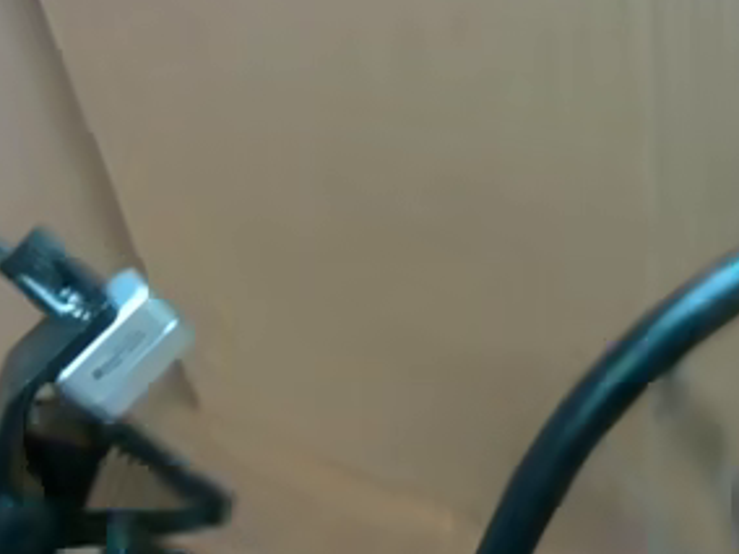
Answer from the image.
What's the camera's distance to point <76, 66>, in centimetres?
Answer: about 96.6 cm
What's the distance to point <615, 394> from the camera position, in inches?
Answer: about 3.0 in
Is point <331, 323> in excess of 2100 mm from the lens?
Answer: no
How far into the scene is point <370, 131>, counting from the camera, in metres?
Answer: about 0.720 m
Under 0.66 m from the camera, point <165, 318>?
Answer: yes
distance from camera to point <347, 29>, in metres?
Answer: about 0.681 m
